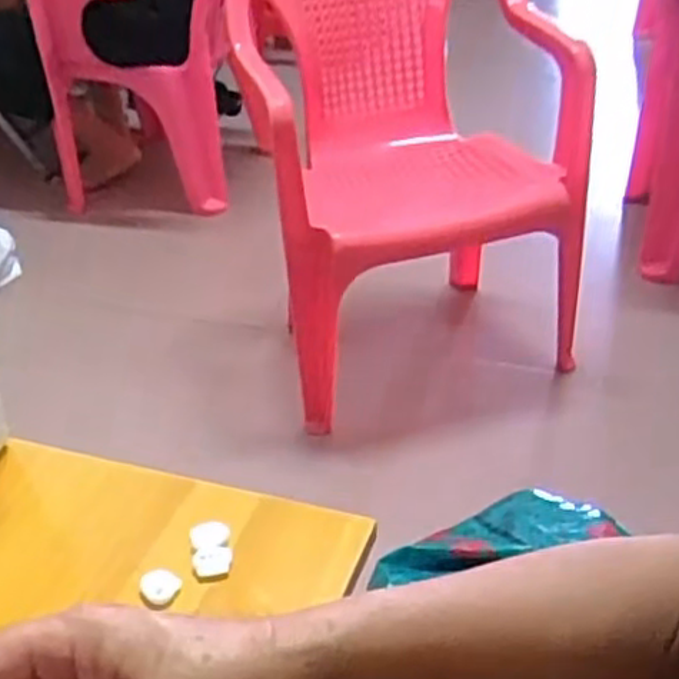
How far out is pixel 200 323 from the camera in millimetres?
1589

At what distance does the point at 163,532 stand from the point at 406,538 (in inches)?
34.21

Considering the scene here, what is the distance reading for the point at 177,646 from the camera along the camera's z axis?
14.29 inches

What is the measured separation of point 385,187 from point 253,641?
3.684 ft

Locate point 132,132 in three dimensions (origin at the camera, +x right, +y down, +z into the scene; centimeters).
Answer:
(-48.9, -48.3, 217.1)

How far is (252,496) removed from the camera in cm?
54.3

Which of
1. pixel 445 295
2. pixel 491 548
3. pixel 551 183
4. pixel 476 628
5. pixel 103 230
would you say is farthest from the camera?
pixel 103 230

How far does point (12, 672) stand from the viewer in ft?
1.18

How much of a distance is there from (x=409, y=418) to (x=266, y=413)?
0.25m

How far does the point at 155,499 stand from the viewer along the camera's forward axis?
21.60 inches

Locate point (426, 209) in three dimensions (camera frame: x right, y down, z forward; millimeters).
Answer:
(137, -202, 1444)

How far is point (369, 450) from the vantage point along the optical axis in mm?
1351

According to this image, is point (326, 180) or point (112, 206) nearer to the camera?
point (326, 180)

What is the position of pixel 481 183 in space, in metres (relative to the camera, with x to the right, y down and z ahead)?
(0.218, -0.238, 1.422)

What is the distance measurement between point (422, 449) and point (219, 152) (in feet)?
3.87

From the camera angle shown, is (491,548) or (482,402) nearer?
(491,548)

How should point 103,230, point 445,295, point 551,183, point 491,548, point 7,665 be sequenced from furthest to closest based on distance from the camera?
point 103,230
point 445,295
point 551,183
point 491,548
point 7,665

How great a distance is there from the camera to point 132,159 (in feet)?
7.25

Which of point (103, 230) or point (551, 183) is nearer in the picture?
point (551, 183)

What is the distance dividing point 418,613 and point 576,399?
1042 mm

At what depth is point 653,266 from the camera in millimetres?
1632

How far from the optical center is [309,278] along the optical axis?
120.1 cm

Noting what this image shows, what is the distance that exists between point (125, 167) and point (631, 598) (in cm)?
199.3
